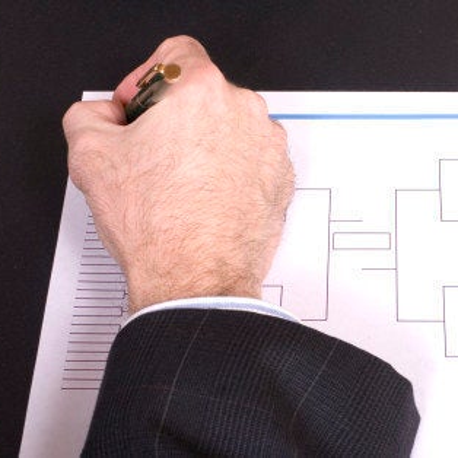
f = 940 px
Q: How far is the shirt cuff from where the picture was taken?
A: 396 mm
Q: Please tell me the depth of the point at (x=48, y=10) as seen from the camera.
A: 548 mm
Q: The pen is how far from the camera?
A: 436 mm
Q: Is the point at (x=330, y=188) nearer to the camera than the point at (x=288, y=368), or the other way round?
A: the point at (x=288, y=368)
Q: From this vantage point, how far off is the point at (x=361, y=59)?
A: 525 mm
